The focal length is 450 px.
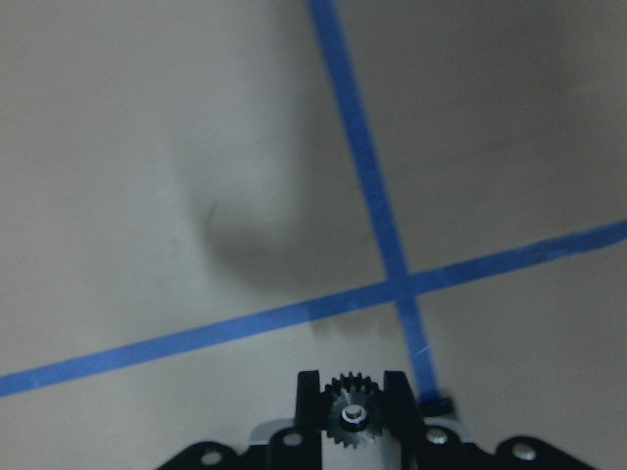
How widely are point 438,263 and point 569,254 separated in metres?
0.058

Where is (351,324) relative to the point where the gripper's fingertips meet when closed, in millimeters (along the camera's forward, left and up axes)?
(44, -3, 18)

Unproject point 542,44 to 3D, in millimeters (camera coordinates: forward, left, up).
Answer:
(180, -90, 77)

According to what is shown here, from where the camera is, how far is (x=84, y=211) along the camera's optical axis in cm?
19.0

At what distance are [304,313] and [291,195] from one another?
5.3cm

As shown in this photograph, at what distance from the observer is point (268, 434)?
0.416 feet

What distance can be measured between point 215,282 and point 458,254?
4.22 inches

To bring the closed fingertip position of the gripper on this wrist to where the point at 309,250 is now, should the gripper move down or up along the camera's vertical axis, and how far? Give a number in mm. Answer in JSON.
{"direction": "up", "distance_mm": 52}

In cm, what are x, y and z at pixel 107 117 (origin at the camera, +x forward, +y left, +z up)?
(18.2, 8.4, 4.8)

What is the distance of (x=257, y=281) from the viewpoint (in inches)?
7.83

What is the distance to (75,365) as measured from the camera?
0.205m

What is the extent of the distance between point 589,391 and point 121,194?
9.09 inches

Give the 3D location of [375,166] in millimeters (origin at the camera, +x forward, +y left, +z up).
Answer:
(189, -25, 29)

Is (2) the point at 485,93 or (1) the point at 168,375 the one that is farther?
(1) the point at 168,375

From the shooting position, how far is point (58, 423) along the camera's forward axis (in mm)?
211

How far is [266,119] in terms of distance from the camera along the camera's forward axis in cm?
18.4

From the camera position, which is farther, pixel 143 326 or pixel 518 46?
pixel 143 326

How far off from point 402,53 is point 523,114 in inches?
2.21

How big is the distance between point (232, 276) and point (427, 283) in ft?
0.281

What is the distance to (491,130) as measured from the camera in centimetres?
18.7

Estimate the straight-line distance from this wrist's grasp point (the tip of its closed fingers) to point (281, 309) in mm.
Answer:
56

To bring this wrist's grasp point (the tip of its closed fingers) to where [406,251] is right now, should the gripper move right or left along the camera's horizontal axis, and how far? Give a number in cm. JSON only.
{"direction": "right", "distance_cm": 2.7}

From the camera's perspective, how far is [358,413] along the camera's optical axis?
14.4cm

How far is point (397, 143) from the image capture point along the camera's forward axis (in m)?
0.188

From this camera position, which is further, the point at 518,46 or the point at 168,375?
the point at 168,375
